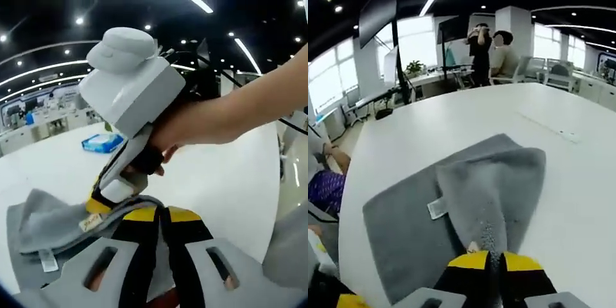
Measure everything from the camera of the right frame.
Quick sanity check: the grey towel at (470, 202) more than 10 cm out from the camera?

yes

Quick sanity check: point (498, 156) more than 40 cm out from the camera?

no

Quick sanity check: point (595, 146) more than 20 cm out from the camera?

yes

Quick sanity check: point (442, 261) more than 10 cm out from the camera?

yes

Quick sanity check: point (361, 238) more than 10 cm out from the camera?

yes

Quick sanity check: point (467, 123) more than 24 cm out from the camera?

yes

